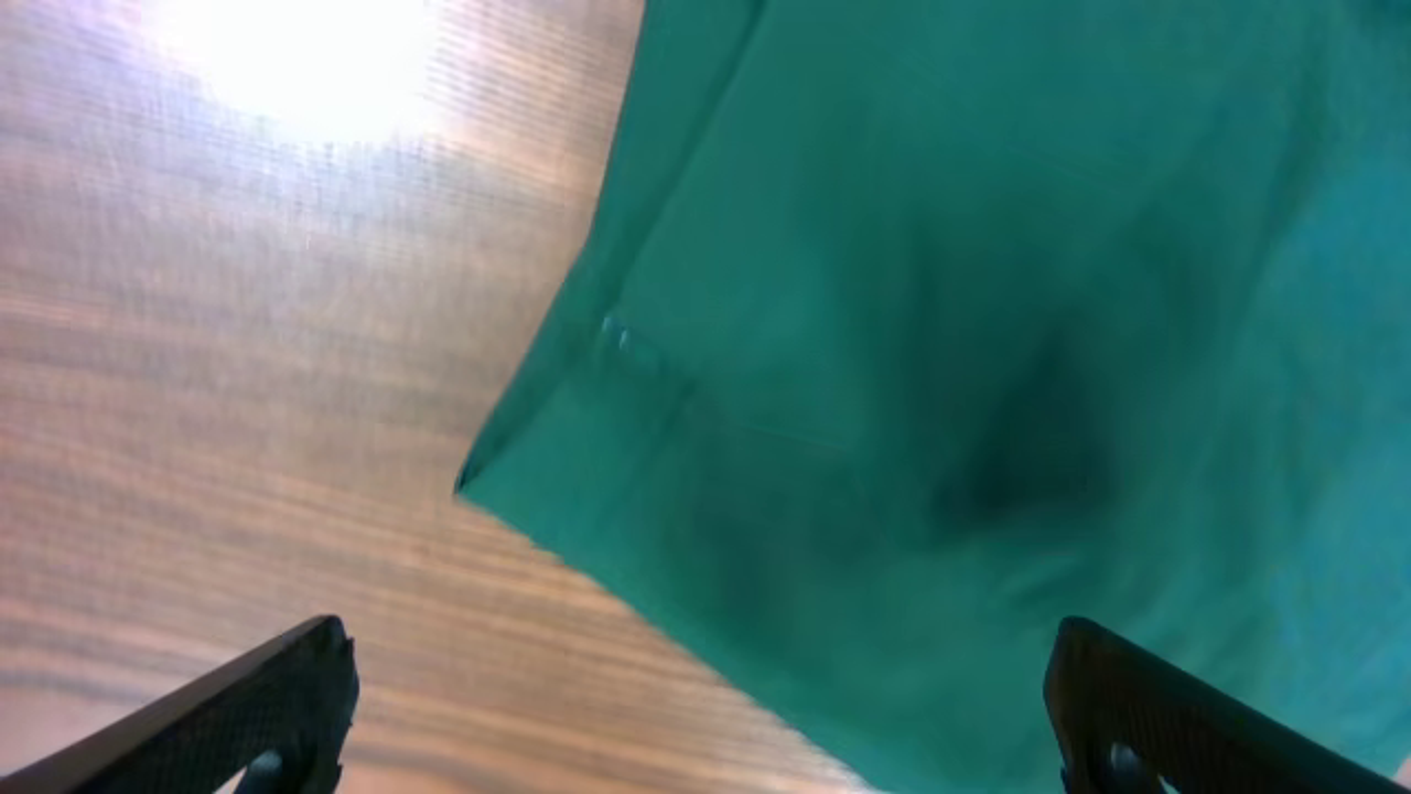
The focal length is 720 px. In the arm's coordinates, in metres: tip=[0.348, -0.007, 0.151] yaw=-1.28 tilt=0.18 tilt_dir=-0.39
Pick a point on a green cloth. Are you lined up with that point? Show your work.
Green cloth: at (962, 382)
Spot straight below the gripper: (651, 355)
Error right in the picture ≈ 0.112 m
Error up in the picture ≈ -0.012 m
Picture right, in the arm's axes = (cos(yaw), sin(yaw)) = (cos(-1.28), sin(-1.28)) = (0.287, -0.958)
Picture up, in the arm's axes = (-sin(yaw), cos(yaw)) = (0.958, 0.287)
Move = error right * picture right + error up * picture up = 0.112 * (0.287, -0.958) + (-0.012) * (0.958, 0.287) = (0.021, -0.111) m
New position = tip + move = (0.348, -0.007) + (0.021, -0.111) = (0.369, -0.118) m
Length of the move = sqrt(0.021^2 + (-0.111)^2) = 0.113 m
Lined up (within 0.02 m)? 0.113 >= 0.02, so no
